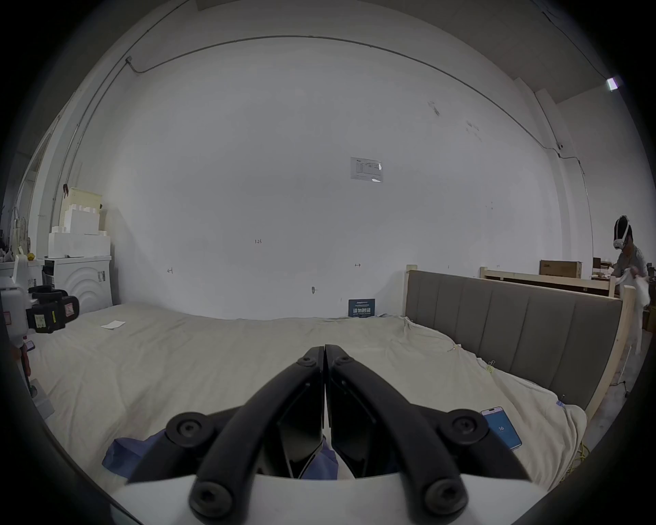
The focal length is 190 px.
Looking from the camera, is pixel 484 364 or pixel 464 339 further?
pixel 464 339

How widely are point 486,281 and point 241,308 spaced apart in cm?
124.7

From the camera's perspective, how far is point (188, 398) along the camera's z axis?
33.4 centimetres

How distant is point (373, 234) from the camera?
1.20 metres

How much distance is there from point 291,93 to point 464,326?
178.2cm

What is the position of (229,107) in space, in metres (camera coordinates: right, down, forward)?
(-0.736, -1.159, 1.013)

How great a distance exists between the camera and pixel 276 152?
3.575 feet

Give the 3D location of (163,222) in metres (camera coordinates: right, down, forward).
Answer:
(-1.128, -0.276, 0.998)

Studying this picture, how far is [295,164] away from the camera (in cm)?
111.1

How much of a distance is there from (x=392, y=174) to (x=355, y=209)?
0.39 metres

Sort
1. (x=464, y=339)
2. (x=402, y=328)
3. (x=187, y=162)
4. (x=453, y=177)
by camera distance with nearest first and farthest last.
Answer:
(x=464, y=339)
(x=402, y=328)
(x=187, y=162)
(x=453, y=177)

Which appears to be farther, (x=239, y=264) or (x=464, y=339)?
(x=239, y=264)

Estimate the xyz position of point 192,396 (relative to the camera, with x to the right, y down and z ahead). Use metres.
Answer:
(-0.358, 0.352, 0.347)

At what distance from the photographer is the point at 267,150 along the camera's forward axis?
1081 millimetres

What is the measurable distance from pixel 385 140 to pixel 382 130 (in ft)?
0.31

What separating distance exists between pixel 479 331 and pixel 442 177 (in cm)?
121.5

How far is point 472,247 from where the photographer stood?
1.32m

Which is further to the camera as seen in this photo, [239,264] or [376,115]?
[376,115]

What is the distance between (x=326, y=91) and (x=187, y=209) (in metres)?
1.32

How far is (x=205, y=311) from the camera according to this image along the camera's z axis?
3.482 ft

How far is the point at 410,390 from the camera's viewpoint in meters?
0.43

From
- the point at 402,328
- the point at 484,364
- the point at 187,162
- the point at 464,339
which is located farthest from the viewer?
the point at 187,162

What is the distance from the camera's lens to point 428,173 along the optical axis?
1239 millimetres
